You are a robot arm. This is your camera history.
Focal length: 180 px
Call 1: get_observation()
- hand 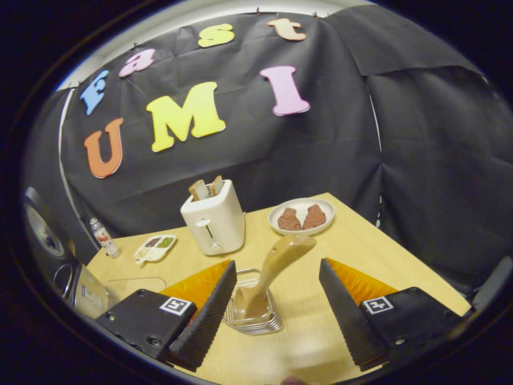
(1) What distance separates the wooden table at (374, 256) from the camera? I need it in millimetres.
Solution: roughly 276 mm
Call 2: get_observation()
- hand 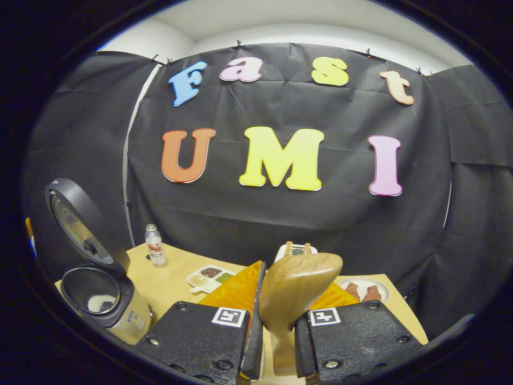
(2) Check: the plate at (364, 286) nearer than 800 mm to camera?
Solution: yes
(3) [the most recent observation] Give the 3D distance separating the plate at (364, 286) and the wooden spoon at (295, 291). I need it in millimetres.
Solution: roughly 619 mm
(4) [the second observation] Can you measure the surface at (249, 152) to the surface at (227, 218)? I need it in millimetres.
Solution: roughly 360 mm
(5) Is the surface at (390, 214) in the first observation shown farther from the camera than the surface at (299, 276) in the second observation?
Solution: yes
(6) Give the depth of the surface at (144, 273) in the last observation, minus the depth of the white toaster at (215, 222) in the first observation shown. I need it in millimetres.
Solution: 99 mm
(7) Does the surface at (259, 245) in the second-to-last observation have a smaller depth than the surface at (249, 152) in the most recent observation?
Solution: yes
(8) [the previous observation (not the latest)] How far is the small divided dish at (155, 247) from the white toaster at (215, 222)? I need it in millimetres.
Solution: roughly 323 mm
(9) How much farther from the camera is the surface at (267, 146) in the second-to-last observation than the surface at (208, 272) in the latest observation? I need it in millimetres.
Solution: 124 mm
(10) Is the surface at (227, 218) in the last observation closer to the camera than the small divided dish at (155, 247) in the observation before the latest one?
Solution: no
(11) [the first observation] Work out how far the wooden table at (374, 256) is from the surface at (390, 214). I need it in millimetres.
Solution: roughly 635 mm
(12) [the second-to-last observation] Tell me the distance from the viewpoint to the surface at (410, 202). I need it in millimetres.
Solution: roughly 565 mm
